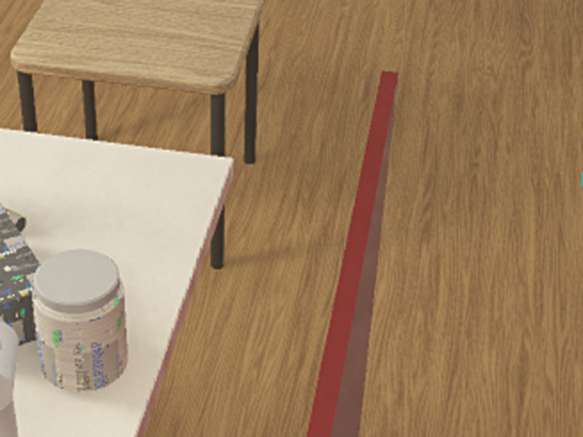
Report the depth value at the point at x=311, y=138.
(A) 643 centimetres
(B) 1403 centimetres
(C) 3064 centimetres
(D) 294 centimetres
(D)
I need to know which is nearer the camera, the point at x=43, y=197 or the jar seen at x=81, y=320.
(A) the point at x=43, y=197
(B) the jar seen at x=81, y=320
(B)
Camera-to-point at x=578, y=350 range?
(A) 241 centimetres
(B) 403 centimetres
(A)
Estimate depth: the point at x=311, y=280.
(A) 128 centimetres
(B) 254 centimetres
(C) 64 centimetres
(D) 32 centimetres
(B)
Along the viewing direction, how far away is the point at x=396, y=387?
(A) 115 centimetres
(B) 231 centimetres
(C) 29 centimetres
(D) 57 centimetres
(B)
